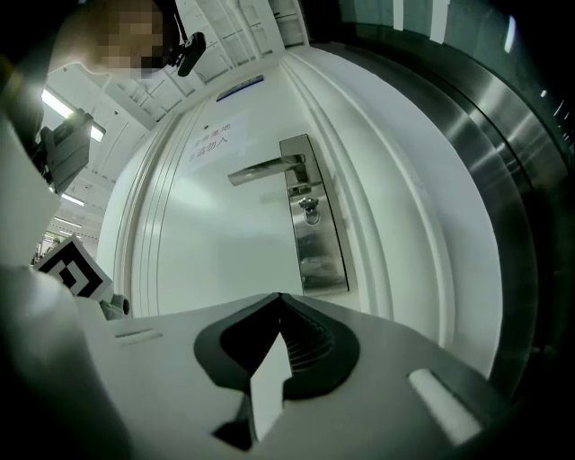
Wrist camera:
deeper of the spot at x=352, y=277 and the key at x=311, y=211: the key at x=311, y=211
the handle at x=265, y=167 camera depth: 20.4 cm
the spot at x=292, y=180 distance to camera: 24.9 cm
straight-line distance the spot at x=341, y=210 to the spot at x=336, y=234: 4.1 cm
farther of the spot at x=241, y=223 and the spot at x=352, y=206: the spot at x=241, y=223
the spot at x=341, y=210 depth: 20.9 cm
